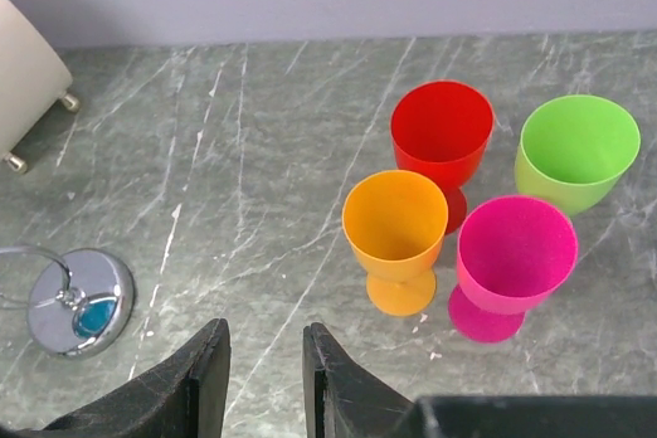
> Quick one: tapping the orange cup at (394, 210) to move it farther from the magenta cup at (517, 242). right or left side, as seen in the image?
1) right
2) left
1
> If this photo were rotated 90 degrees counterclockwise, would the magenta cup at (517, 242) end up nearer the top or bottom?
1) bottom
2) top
2
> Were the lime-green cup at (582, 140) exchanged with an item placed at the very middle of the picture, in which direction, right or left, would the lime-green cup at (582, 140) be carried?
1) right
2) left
2
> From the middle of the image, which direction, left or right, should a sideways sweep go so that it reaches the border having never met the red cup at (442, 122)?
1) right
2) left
2
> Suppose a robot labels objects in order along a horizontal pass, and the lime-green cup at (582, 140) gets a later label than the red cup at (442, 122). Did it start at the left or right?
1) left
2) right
1
